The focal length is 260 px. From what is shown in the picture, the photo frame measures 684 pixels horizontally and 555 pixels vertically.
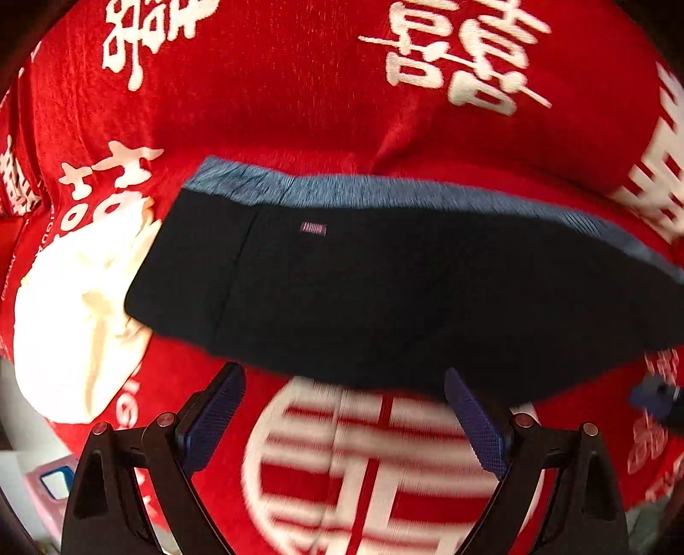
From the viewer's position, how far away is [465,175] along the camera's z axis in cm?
24.4

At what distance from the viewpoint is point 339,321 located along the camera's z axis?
0.207 m

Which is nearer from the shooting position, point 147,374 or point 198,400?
point 198,400

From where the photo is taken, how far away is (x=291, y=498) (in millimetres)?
154

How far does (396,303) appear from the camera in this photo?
0.690 ft

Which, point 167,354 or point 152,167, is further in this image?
point 152,167

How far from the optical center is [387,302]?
211 millimetres

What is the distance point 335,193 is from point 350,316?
0.114 m

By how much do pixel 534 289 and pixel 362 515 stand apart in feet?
0.814

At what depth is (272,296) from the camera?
0.209m

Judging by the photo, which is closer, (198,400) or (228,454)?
(198,400)

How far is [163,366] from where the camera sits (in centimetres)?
19.0

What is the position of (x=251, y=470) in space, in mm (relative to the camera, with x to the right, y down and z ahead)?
(-72, 143, 163)

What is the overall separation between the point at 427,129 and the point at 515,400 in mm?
259

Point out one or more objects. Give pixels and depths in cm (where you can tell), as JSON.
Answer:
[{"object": "blue-grey waistband", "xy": [385, 188], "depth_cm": 23.2}, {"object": "cream cloth", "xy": [81, 325]}, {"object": "folded dark pants", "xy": [385, 290], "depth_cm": 21.4}, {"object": "small pink label", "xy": [313, 229], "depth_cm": 22.4}]

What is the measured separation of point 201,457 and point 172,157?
1.219 feet

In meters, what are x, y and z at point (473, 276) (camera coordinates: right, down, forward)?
(0.114, -0.011, 0.212)

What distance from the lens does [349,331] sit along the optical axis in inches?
8.05
